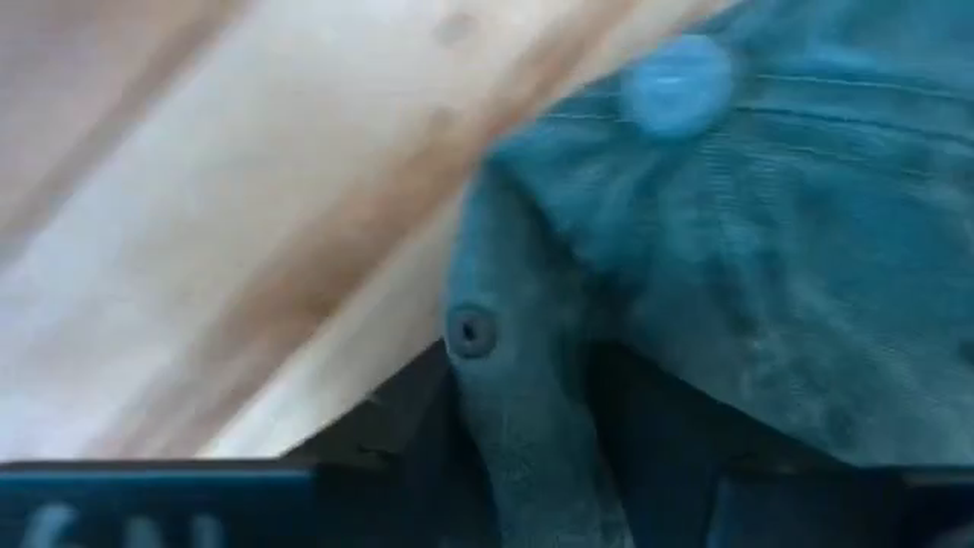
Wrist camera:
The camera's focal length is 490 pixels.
true width of the top button = 0.021 m.
